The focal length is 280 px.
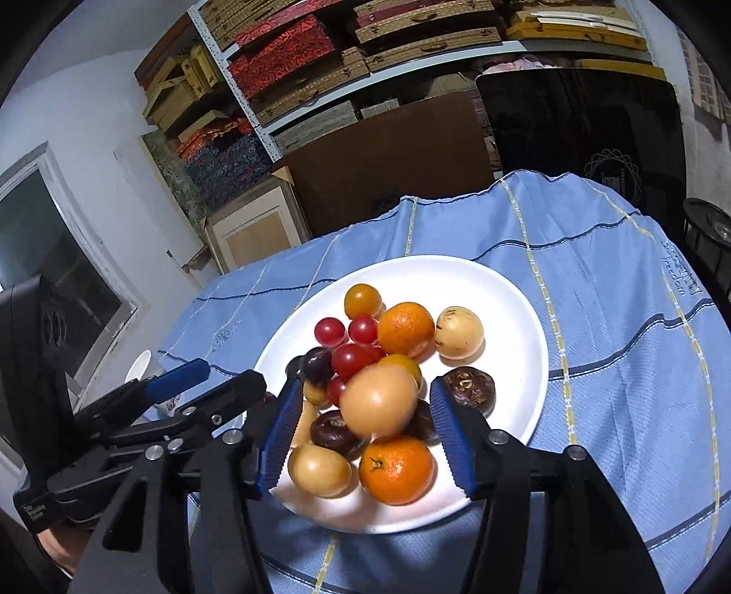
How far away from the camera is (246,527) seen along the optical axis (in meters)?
0.044

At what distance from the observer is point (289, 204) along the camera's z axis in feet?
3.829

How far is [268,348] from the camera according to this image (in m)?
0.281

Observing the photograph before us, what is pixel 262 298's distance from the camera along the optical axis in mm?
454

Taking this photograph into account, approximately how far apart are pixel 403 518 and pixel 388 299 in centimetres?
21.0

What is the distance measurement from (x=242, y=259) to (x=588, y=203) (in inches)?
58.49

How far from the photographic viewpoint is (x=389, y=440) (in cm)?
15.1

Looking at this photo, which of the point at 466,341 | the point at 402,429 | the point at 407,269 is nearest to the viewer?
the point at 402,429

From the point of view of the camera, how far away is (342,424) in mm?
184

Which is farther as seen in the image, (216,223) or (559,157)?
(216,223)

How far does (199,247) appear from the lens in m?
1.402

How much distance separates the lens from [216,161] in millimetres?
1217

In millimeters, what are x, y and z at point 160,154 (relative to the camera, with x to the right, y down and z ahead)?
(-1177, -892, 1082)

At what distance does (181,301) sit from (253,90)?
3.661 feet

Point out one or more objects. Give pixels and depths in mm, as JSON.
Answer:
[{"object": "plate", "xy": [516, 329], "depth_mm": 192}, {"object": "blurred pale orange fruit", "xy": [378, 401], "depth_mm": 141}]

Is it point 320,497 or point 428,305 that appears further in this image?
point 428,305

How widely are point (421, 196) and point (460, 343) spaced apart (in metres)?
1.029

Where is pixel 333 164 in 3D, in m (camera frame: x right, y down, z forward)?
(-0.144, -0.617, 1.066)
